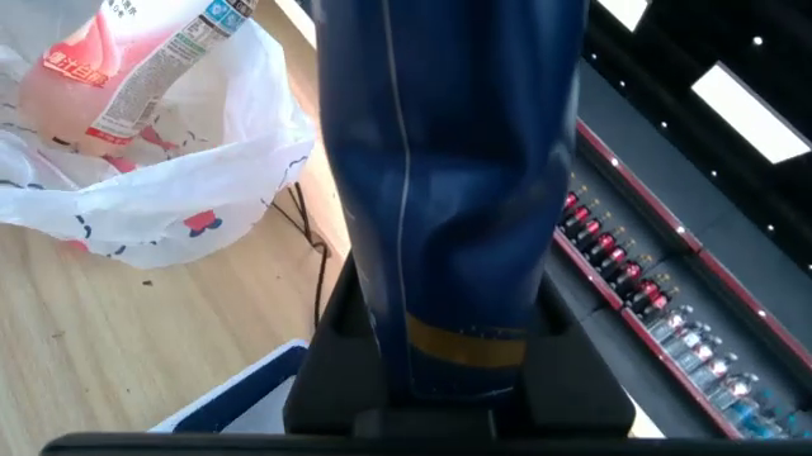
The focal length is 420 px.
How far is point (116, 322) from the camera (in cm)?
21.9
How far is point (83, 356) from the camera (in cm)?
19.4
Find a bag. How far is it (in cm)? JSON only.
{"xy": [154, 207], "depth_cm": 20.8}
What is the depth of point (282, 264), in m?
0.411
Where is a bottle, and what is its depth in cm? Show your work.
Position in the image: (714, 369)
Edge pixels: (695, 384), (734, 355)
Size in pixels = √((734 - 695)² + (384 - 355)²) = 49 px
True size ≈ 27.7 cm
Distance = focal length × true size / size in pixels = 420 × 27.7 / 49 = 237.4 cm
